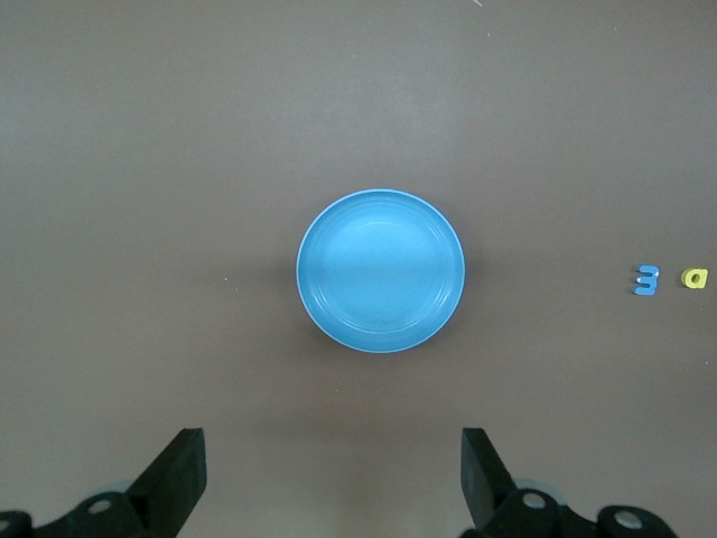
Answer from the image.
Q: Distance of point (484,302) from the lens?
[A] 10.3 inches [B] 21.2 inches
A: B
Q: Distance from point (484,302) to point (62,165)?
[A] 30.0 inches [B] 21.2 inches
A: B
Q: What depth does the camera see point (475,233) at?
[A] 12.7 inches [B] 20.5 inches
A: B
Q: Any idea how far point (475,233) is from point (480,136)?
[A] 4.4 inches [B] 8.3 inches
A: A
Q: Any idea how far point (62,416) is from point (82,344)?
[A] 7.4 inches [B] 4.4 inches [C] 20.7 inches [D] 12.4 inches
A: B
